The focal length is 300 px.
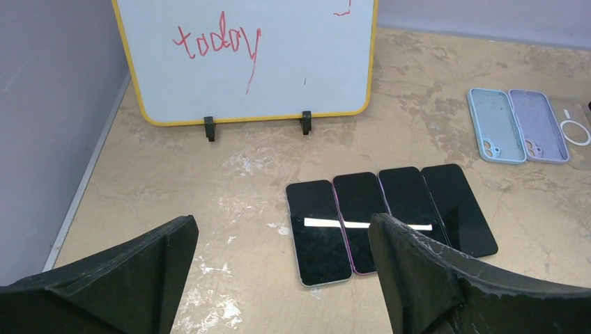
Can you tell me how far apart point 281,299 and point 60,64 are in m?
0.436

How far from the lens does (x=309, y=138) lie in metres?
0.487

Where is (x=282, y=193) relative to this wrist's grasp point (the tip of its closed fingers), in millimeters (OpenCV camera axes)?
(-18, 9, 293)

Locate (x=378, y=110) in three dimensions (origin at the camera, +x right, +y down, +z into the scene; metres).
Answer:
(0.138, -0.104, 0.523)

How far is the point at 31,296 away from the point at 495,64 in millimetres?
738

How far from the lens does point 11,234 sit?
35.3 centimetres

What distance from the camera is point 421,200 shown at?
1.464 feet

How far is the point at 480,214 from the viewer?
445 millimetres

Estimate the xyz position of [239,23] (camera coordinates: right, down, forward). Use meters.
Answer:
(-0.082, -0.198, 0.402)

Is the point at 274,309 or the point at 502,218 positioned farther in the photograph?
the point at 502,218

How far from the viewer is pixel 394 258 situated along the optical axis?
11.9cm

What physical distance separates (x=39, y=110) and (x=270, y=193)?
0.316m

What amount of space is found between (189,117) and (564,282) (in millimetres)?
588

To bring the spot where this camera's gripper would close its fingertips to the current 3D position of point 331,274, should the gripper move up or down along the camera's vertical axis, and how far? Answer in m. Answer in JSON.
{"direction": "down", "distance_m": 0.111}

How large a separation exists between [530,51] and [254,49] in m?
0.589

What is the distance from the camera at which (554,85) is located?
1.910 feet

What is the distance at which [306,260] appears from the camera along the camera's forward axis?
39.6 centimetres

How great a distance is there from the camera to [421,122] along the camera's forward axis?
51.7 cm

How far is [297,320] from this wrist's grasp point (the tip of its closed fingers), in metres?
0.275

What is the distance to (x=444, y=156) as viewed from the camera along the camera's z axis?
491mm

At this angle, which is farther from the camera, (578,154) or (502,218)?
(578,154)

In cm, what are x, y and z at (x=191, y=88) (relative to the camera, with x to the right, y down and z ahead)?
(-15.7, -11.8, 43.0)

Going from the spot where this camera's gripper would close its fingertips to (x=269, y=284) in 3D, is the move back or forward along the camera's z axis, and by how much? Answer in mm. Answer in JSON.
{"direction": "forward", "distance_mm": 238}

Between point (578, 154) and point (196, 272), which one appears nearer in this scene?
point (196, 272)

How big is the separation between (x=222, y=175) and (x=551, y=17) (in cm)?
72.3

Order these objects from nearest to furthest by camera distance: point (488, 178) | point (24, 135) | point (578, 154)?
point (24, 135) < point (488, 178) < point (578, 154)

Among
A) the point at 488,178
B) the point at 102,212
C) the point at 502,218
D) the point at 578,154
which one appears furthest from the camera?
the point at 578,154
